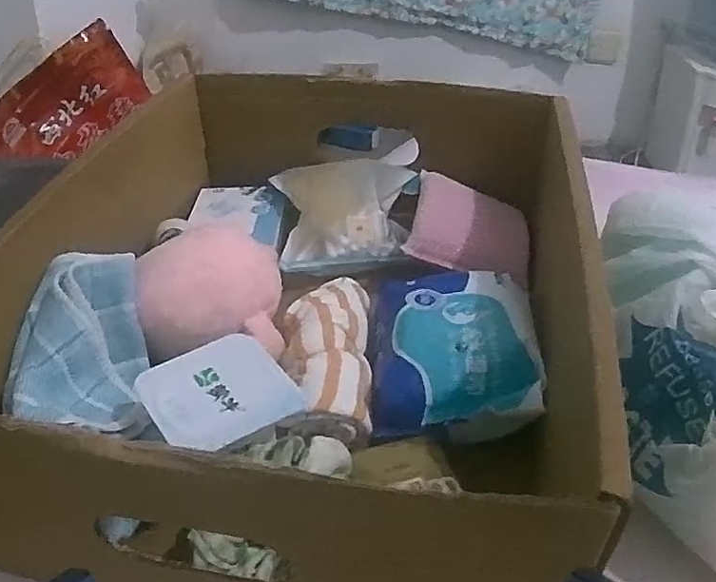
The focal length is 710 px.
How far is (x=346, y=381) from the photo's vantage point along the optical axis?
35.0 cm

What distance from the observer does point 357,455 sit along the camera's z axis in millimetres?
327

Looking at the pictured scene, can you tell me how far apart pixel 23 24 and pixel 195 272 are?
1.196 meters

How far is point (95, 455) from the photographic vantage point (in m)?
0.226

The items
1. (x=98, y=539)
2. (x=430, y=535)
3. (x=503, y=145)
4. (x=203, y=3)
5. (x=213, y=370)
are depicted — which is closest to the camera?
(x=430, y=535)

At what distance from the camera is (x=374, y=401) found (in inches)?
13.70

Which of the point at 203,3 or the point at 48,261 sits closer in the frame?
the point at 48,261

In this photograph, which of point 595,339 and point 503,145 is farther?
point 503,145

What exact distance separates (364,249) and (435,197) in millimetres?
68

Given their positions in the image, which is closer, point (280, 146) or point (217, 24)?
point (280, 146)

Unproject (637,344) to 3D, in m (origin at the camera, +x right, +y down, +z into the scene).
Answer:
(0.133, 0.022, 0.323)

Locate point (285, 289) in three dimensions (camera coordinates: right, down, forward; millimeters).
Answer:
(-46, -1, 458)

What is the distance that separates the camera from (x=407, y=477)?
12.25 inches

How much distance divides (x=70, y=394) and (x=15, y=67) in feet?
4.106

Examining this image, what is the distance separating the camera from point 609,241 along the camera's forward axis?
397 mm

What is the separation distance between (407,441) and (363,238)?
7.12 inches

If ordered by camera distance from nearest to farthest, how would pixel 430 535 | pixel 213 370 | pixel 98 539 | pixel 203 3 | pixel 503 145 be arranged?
pixel 430 535
pixel 98 539
pixel 213 370
pixel 503 145
pixel 203 3

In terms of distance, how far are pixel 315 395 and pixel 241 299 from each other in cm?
7.2

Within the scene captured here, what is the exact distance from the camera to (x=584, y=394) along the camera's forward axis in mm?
258

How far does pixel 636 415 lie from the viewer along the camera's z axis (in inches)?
12.44

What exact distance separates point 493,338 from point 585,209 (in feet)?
0.265

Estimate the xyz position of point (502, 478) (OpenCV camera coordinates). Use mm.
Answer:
(71, 90, 337)

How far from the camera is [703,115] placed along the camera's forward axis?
5.243ft
